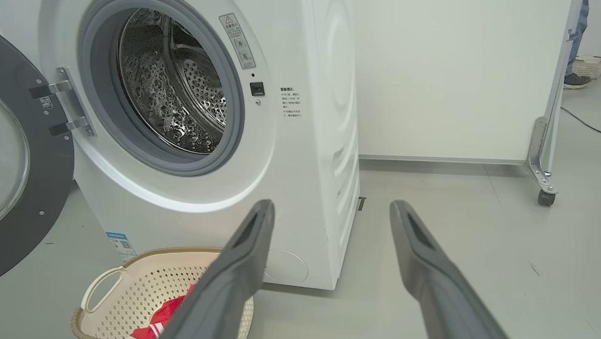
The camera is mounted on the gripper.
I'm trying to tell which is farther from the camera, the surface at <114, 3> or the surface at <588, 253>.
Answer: The surface at <588, 253>.
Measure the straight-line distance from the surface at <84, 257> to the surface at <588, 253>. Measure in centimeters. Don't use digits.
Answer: One hundred thirty-six centimetres.
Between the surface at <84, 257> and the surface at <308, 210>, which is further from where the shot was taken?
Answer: The surface at <84, 257>.
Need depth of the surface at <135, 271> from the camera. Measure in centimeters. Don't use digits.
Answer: Sixty-one centimetres.
